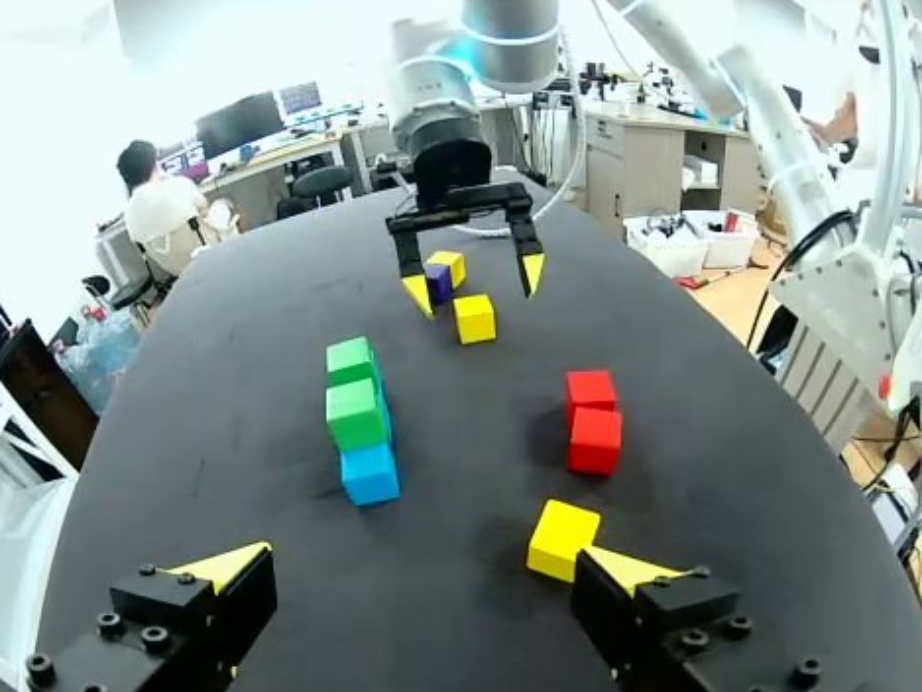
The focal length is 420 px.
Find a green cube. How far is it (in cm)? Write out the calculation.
Location: (352, 405)
Edge pixels: (347, 385), (363, 448)
Apparent size = √((363 - 347)² + (448 - 385)²) = 65 px
Physical size ≈ 4.0 cm
Distance = focal length · physical size / apparent size = 420 · 4.0 / 65 = 25.8 cm
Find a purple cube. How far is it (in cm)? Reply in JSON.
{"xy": [439, 274], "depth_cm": 40.1}
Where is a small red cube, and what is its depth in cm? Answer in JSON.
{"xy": [596, 429], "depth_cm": 23.8}
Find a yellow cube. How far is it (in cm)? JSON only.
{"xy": [567, 529], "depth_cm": 19.7}
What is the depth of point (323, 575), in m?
0.231
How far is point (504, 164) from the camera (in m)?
2.628
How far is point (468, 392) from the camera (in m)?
0.322
